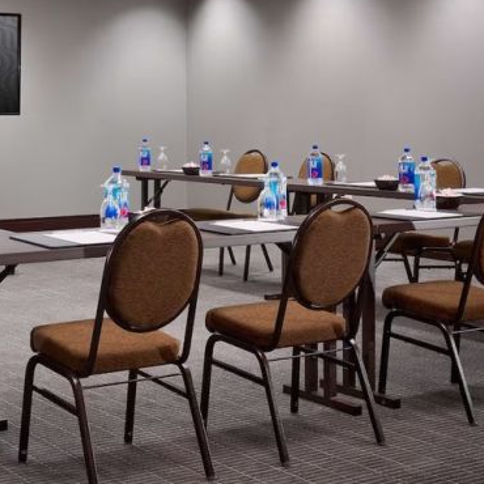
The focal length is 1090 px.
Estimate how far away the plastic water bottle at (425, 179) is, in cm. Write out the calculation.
Opposite edges: (425, 155), (425, 210)
Real span ≈ 25.5 cm
Span in the image = 210 - 155 = 55 px
Depth = focal length × real span / span in the image = 1090 × 25.5 / 55 = 505.4 cm
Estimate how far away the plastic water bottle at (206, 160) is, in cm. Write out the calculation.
Opposite edges: (206, 141), (206, 175)
Real span ≈ 24.8 cm
Span in the image = 175 - 141 = 34 px
Depth = focal length × real span / span in the image = 1090 × 24.8 / 34 = 795.1 cm
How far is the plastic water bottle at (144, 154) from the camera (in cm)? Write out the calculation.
Opposite edges: (145, 137), (145, 170)
Real span ≈ 24.4 cm
Span in the image = 170 - 137 = 33 px
Depth = focal length × real span / span in the image = 1090 × 24.4 / 33 = 805.9 cm
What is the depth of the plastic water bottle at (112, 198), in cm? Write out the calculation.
Opposite edges: (113, 166), (112, 230)
Real span ≈ 24.4 cm
Span in the image = √((113 - 112)² + (230 - 166)²) = 64 px
Depth = focal length × real span / span in the image = 1090 × 24.4 / 64 = 415.6 cm
